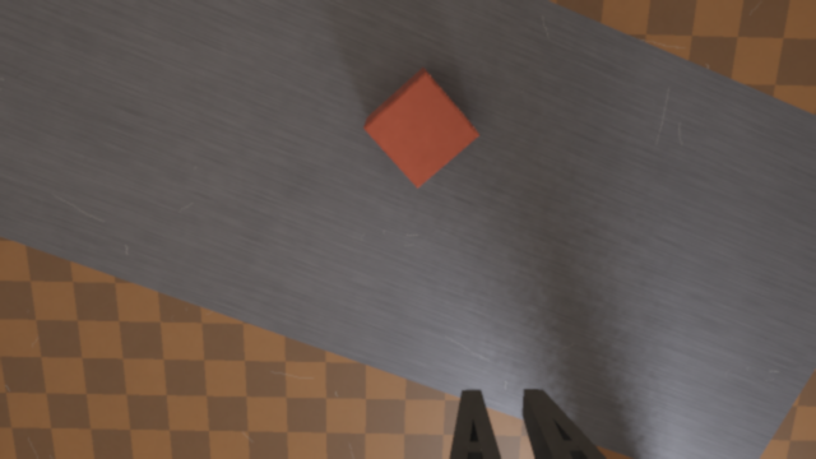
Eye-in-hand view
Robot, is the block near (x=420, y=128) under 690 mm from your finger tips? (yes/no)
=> Yes
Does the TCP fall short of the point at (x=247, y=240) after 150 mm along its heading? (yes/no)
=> Yes
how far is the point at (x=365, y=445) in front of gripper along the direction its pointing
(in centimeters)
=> Around 35.2 cm
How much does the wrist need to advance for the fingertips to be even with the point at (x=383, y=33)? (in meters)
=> Around 0.351 m
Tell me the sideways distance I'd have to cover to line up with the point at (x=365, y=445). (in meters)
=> Left by 0.047 m
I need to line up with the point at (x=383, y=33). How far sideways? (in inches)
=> Left by 1.1 in
